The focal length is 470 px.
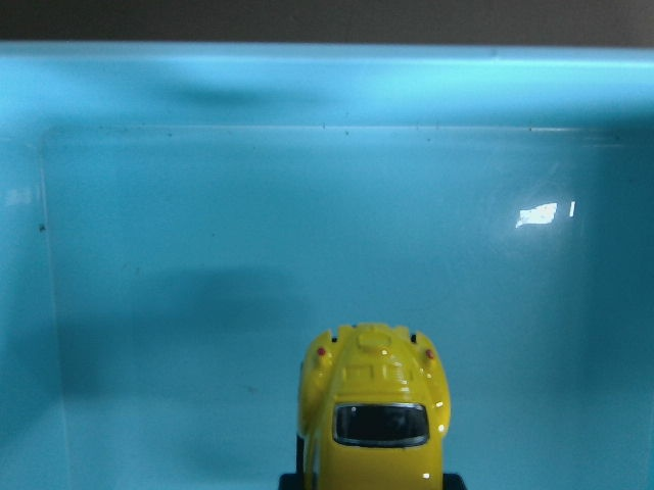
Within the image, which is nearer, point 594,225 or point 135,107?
point 135,107

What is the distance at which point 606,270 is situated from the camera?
0.759 ft

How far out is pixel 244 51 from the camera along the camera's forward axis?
11.9 centimetres

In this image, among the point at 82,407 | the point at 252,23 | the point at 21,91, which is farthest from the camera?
the point at 82,407

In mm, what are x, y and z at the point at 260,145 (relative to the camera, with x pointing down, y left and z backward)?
(-45, 31, -217)

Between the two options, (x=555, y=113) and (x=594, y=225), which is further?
(x=594, y=225)

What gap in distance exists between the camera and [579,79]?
14.1 centimetres

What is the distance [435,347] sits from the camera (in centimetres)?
23.4

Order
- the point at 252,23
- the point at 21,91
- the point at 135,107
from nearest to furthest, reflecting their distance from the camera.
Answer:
1. the point at 21,91
2. the point at 135,107
3. the point at 252,23

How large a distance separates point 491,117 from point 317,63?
4.24 inches

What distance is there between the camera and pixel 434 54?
0.400 feet

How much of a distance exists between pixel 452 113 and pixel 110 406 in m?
0.210

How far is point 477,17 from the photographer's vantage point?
0.213 metres

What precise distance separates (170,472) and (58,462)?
0.053 meters

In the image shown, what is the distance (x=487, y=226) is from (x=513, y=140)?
1.63 inches

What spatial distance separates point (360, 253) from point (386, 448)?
0.117m

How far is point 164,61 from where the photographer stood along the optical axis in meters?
0.122

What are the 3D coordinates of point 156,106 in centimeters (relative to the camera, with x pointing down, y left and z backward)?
(-5.2, 6.5, -17.9)

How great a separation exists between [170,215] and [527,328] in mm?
181

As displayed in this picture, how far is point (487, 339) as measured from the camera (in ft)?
0.769

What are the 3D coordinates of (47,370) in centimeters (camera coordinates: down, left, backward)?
(6.0, 13.2, -22.1)

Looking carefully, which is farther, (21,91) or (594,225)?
(594,225)

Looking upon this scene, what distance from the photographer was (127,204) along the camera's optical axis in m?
0.218
